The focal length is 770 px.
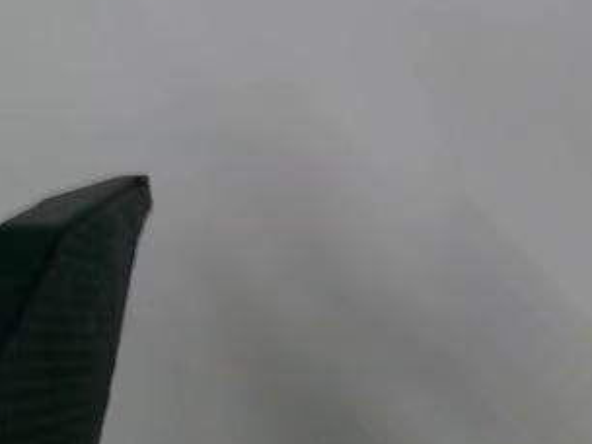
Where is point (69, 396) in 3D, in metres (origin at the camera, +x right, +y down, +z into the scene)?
(-0.021, 0.016, 0.077)

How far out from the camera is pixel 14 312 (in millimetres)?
66

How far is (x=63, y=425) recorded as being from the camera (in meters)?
0.07

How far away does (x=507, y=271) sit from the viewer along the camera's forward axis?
0.580 feet

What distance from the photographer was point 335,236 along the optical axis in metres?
0.17

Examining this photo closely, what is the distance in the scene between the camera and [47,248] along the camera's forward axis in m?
0.07

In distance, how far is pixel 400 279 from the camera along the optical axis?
0.17 meters

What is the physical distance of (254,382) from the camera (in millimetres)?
143

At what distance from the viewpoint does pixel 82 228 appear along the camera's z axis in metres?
0.08

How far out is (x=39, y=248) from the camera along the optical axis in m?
0.07
